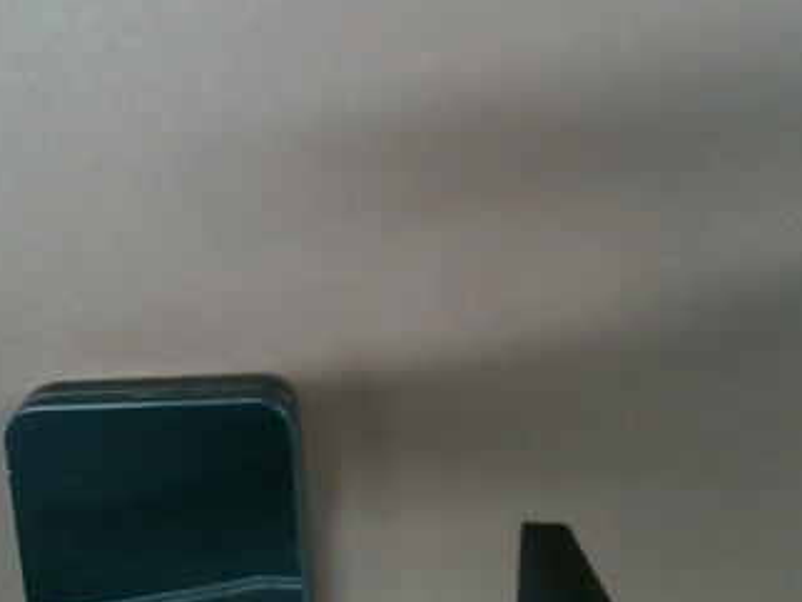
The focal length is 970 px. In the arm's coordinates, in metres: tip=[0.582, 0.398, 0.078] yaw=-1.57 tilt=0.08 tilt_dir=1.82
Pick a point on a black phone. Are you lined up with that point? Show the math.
Black phone: at (165, 538)
Spot straight below the gripper: (281, 408)
Error right in the picture ~ -0.029 m
Error up in the picture ~ -0.034 m
Picture right, in the arm's axes = (cos(yaw), sin(yaw)) = (cos(-1.57), sin(-1.57)) = (0.001, -1.000)
Picture up, in the arm's axes = (-sin(yaw), cos(yaw)) = (1.000, 0.001)
Move = error right * picture right + error up * picture up = -0.029 * (0.001, -1.000) + (-0.034) * (1.000, 0.001) = (-0.034, 0.029) m
Goal = tip + move = (0.582, 0.398) + (-0.034, 0.029) = (0.548, 0.427) m
Length of the move = sqrt((-0.034)**2 + 0.029**2) = 0.045 m
Lined up (within 0.02 m)? 0.045 >= 0.02, so no
